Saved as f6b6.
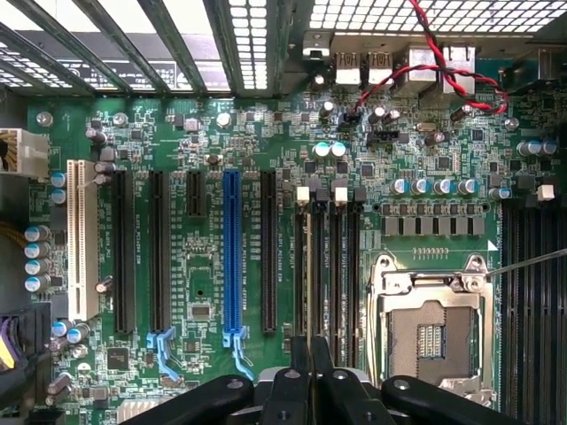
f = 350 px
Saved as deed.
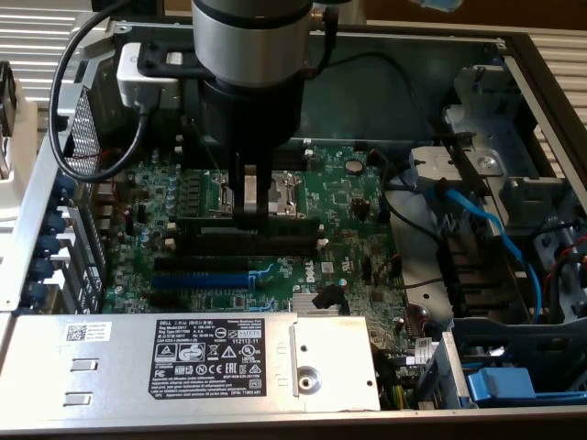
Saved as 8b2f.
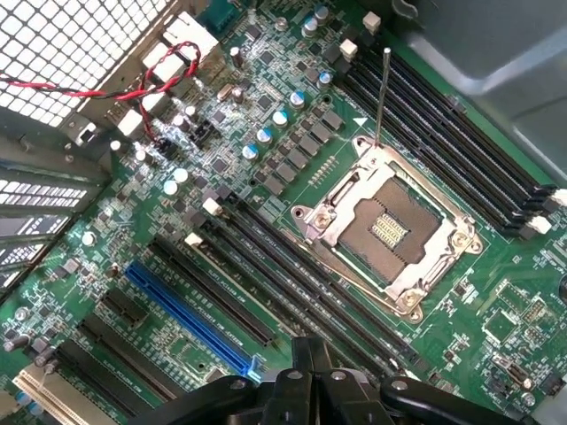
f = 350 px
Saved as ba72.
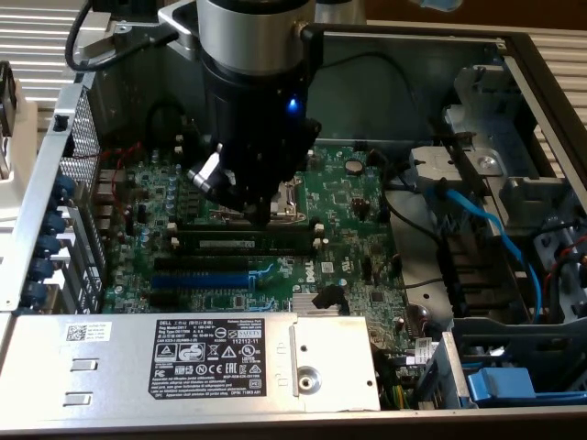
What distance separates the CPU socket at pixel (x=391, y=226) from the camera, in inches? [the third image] roughly 8.3 inches
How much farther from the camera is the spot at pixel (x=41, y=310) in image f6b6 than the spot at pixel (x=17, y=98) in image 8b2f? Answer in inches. 2.0 inches
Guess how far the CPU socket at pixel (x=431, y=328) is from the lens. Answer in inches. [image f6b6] roughly 8.1 inches
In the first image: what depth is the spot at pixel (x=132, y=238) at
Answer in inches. roughly 7.7 inches
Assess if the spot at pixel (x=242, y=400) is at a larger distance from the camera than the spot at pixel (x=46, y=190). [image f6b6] no
